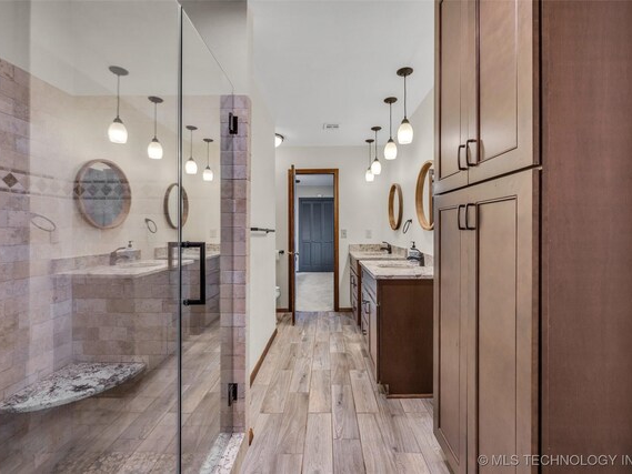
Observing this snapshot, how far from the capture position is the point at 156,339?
1.60 metres

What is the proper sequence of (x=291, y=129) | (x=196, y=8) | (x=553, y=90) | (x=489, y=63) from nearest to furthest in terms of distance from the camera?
(x=553, y=90) → (x=489, y=63) → (x=196, y=8) → (x=291, y=129)

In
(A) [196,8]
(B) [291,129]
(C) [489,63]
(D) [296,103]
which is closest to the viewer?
(C) [489,63]

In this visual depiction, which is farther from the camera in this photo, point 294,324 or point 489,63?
point 294,324

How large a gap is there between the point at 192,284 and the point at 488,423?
4.48 feet

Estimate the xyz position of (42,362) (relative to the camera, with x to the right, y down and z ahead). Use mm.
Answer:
(-1156, 533, 1393)

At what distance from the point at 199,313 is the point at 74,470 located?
0.78 meters

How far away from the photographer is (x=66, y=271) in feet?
4.79

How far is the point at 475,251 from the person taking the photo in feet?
3.75

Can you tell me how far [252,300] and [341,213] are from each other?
2.54 m

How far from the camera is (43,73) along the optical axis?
1400 millimetres

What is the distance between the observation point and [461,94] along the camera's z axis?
1252mm

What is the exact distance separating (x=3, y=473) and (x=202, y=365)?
30.1 inches

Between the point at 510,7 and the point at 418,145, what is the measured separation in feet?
8.40

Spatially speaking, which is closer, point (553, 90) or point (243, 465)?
point (553, 90)

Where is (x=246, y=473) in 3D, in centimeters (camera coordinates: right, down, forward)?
(-35, 118, 160)

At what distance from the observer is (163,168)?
5.17 feet

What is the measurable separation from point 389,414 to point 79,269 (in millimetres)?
1953

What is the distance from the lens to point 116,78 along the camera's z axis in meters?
1.57

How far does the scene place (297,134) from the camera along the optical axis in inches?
169

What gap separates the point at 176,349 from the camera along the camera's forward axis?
155cm

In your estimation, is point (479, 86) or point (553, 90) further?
point (479, 86)

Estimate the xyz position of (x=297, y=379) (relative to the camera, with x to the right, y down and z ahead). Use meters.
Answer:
(-0.15, 1.16, 2.61)
